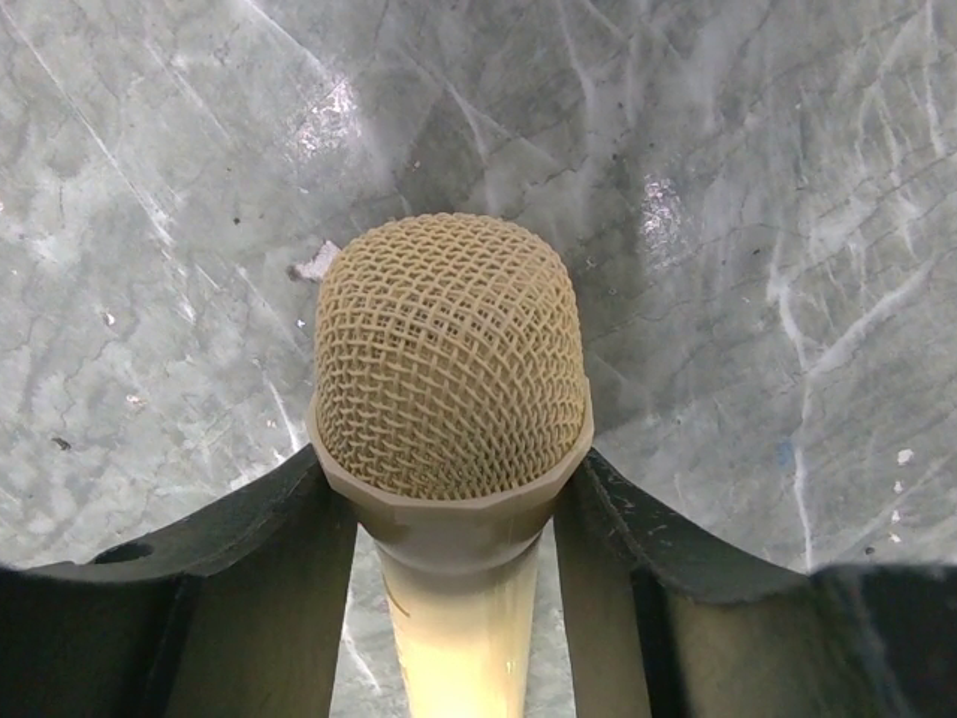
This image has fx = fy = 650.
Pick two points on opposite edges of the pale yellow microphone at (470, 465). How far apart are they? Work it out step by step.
Real size ≈ 4.0 cm
Edges: (322, 465), (576, 465)
Size in pixels = 576 - 322 = 254 px
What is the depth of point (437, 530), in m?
0.10
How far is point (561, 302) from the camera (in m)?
0.10
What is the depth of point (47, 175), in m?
0.12
